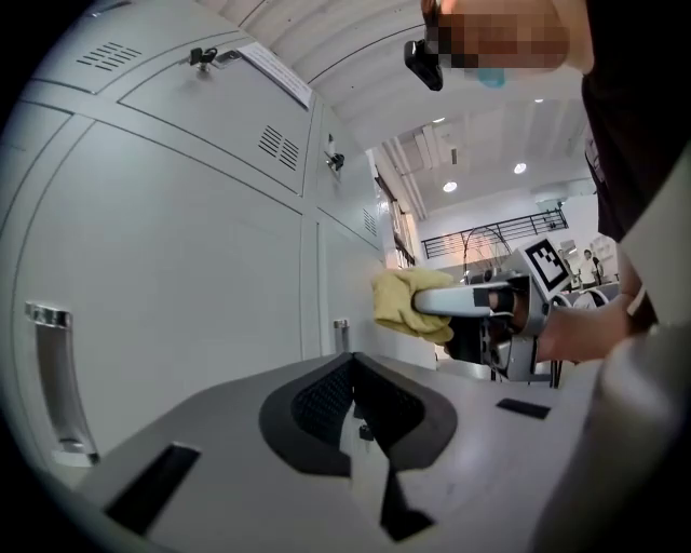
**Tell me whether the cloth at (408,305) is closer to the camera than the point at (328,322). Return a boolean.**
True

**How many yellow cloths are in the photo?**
There is one yellow cloth.

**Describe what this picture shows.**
A fisheye view from a gripper shows grey metal lockers on the left and, on the right, a person with a blurred face beside another gripper device that is holding a yellow cloth, in a white room with ceiling lights.

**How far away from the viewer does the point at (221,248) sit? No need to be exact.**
In camera coordinates, the point at (221,248) has a depth of 12cm.

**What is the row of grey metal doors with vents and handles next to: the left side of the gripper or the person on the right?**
The grey metal doors are next to the left side of the gripper.

